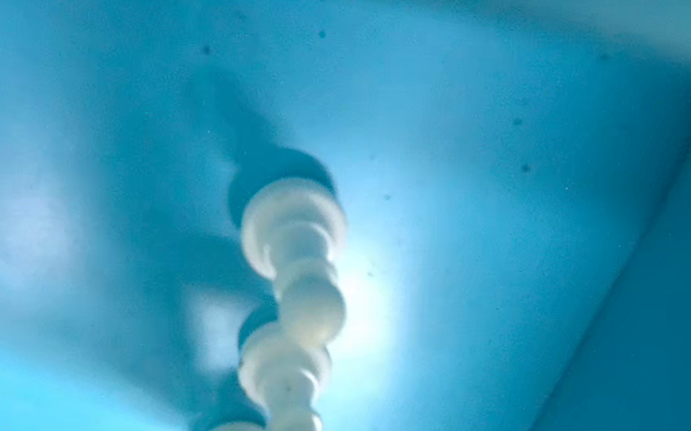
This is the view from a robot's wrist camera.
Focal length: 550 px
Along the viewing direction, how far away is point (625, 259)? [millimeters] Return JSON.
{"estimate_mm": 103}
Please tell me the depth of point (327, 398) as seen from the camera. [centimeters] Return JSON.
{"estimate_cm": 10.5}
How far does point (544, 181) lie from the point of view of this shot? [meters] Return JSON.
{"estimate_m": 0.092}
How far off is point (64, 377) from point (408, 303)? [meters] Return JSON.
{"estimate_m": 0.061}
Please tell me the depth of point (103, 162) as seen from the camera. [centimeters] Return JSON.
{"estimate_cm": 7.4}
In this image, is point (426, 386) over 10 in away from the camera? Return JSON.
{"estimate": false}
